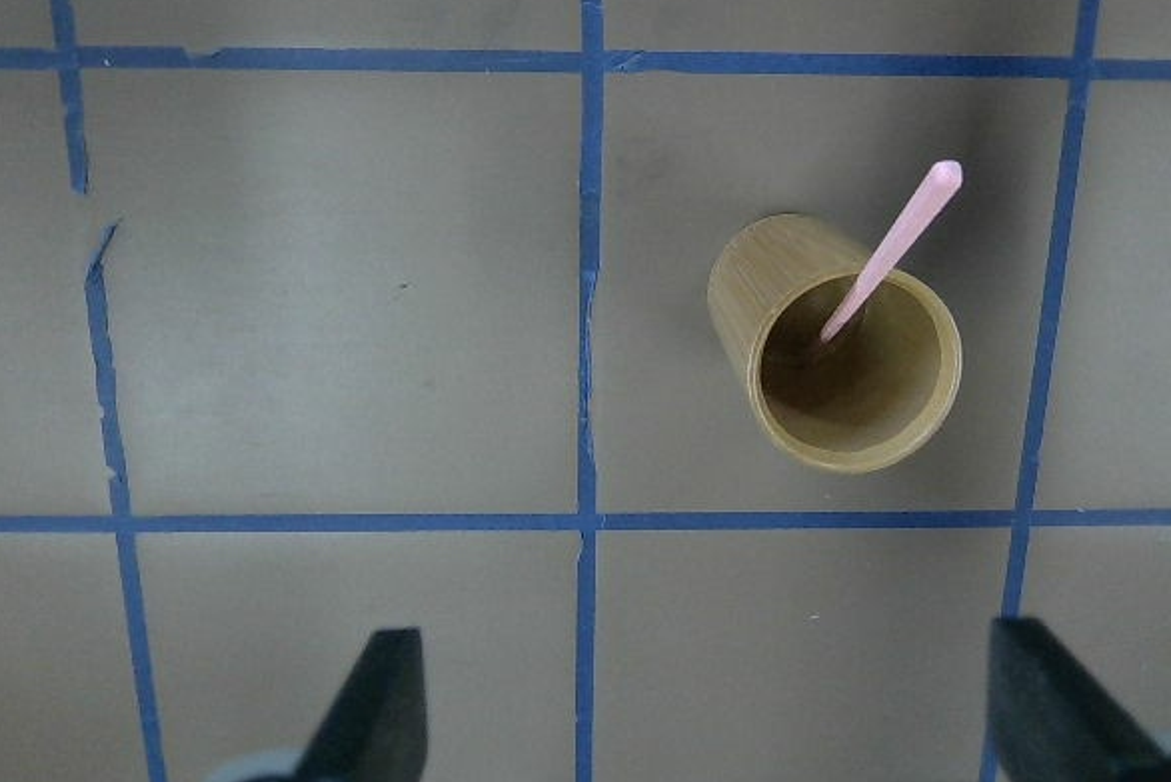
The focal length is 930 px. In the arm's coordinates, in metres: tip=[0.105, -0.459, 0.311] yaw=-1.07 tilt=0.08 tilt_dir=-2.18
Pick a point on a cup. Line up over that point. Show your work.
Cup: at (852, 407)
Going straight down, the gripper lands at: (633, 308)
Error right in the picture ≈ 0.090 m
Error up in the picture ≈ -0.031 m
Picture right, in the arm's axes = (cos(yaw), sin(yaw)) = (cos(-1.07), sin(-1.07)) = (0.480, -0.877)
Picture up, in the arm's axes = (-sin(yaw), cos(yaw)) = (0.877, 0.480)
Move = error right × picture right + error up × picture up = 0.090 × (0.480, -0.877) + (-0.031) × (0.877, 0.480) = (0.016, -0.094) m
Target = tip + move = (0.105, -0.459) + (0.016, -0.094) = (0.121, -0.553) m
Length of the move = √(0.016² + (-0.094)²) = 0.095 m
Lined up before the move (within 0.02 m)? 0.095 ≥ 0.02, so no
